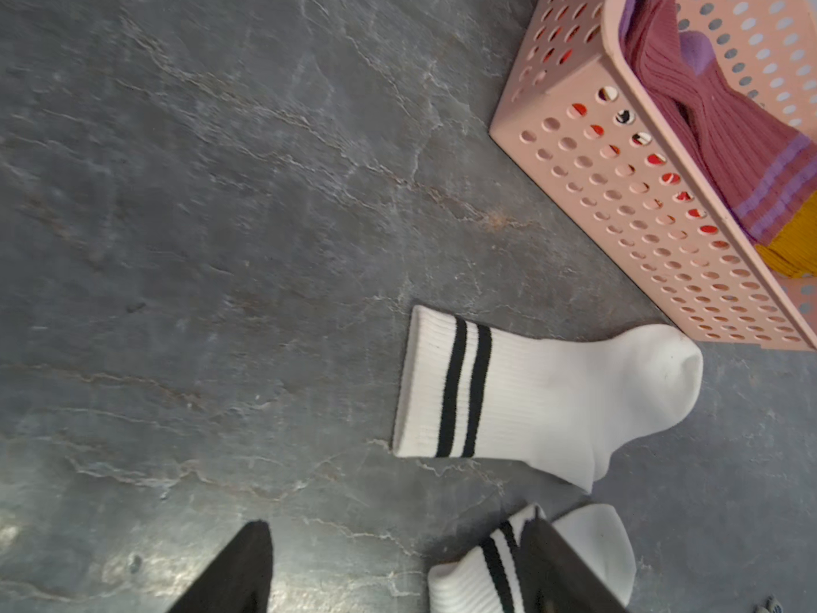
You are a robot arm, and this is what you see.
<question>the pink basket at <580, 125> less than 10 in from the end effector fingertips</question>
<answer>yes</answer>
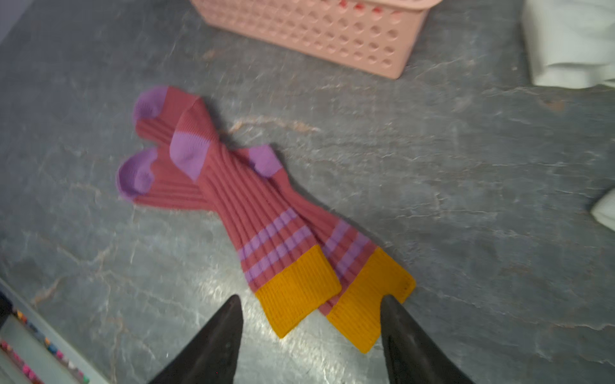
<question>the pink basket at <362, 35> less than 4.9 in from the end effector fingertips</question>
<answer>no</answer>
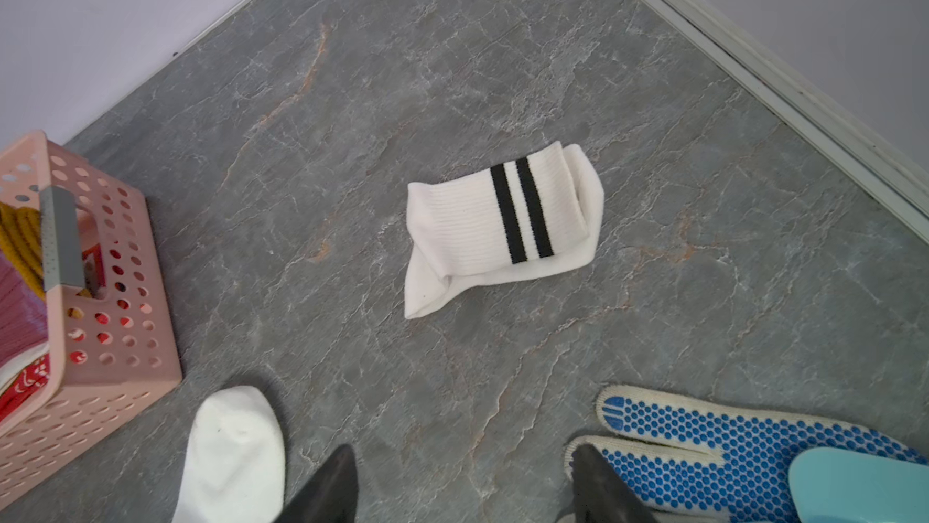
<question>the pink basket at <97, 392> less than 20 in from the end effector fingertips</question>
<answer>yes</answer>
